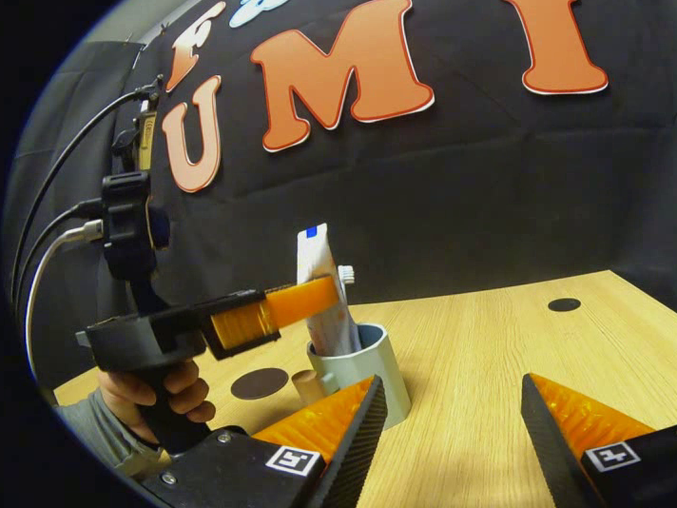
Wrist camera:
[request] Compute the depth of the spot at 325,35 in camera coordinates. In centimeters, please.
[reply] 44.2 cm.
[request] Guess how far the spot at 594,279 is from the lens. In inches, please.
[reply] 15.6 in.
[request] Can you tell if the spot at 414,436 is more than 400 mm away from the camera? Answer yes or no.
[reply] No.
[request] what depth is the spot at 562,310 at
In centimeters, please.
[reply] 34.1 cm.
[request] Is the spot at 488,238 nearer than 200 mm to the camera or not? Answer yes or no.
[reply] No.
